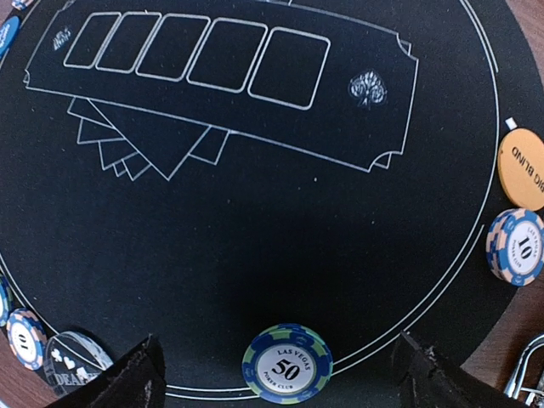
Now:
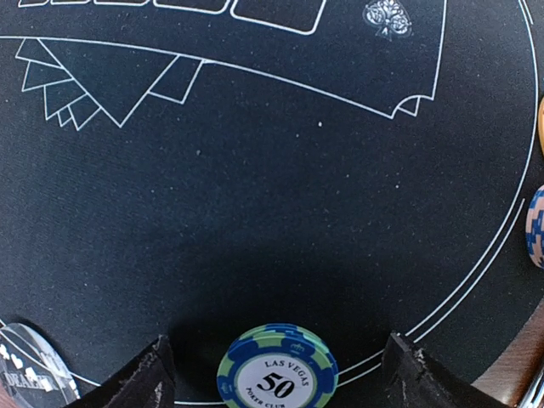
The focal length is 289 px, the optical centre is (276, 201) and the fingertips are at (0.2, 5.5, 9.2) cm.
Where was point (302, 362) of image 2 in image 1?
[304, 350]
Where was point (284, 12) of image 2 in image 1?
[288, 90]
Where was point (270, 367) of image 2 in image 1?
[281, 355]
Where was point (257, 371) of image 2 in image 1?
[272, 358]
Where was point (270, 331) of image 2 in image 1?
[282, 328]
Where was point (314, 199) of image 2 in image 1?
[311, 233]
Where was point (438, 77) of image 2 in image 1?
[407, 135]
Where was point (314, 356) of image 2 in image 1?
[313, 346]
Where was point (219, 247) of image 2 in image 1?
[243, 268]
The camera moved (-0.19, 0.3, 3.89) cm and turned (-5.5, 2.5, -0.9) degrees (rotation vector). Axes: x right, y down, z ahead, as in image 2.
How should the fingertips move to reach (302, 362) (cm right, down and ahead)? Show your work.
In image 1: (304, 350)
Lens distortion: large, but it mostly cancels out here
Without the rotation = (304, 350) rotated by (5.5, -2.5, 0.9) degrees = (288, 316)
Parallax in y = 316 - 362 = -46 px
Pixels from centre = 316 - 201 = 115 px
Depth = (focal length · move down - pixels from centre · move ahead) / parallax = (289 · 0.3 - 115 · 3.89) / (-46) = (86.7 - 447.35) / (-46) = -360.65 / (-46) = 7.8 cm
Right of the camera ≈ 0.8 cm
Down from the camera ≈ 4.9 cm
Offset = (right, down, depth) - fingertips = (0.8, 4.9, 7.8) - (0.2, 5.5, 9.2) = (0.6, -0.6, -1.4) cm
Between the fingers? maybe
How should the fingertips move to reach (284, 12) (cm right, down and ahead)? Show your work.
In image 1: (288, 90)
Lens distortion: too large to triangulate
Estimated depth ≈ 9.2 cm
Right of the camera ≈ 0.3 cm
Down from the camera ≈ -7.1 cm
Offset = (right, down, depth) - fingertips = (0.3, -7.1, 9.2) - (0.2, 5.5, 9.2) = (0.1, -12.6, 0.0) cm
Between the fingers? no
